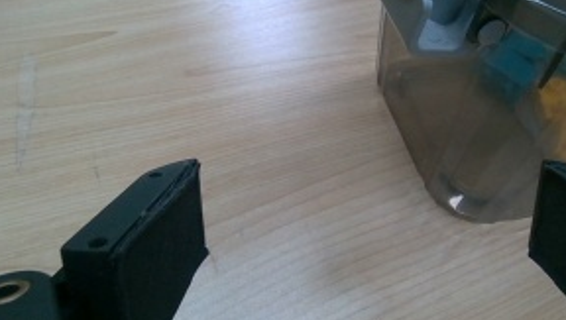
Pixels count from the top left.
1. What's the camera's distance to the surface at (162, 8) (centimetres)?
30.5 centimetres
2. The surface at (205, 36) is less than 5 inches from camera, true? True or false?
false
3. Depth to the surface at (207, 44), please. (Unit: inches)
11.1 inches
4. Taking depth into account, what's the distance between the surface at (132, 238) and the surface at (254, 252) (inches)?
5.2 inches
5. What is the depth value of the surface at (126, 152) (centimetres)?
23.0 centimetres
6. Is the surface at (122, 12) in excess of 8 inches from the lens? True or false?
true
